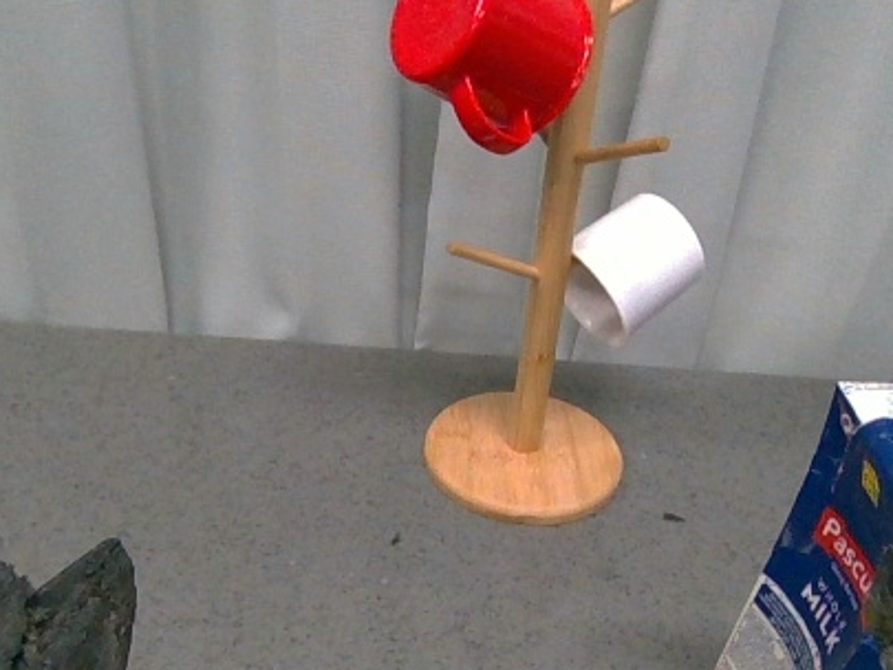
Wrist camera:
To move the cup off the picture by the shortest route, should it be slid left or right?
[1] right
[2] left

1

Is the red mug's pixel column index in the image lower than the cup's?
[1] yes
[2] no

1

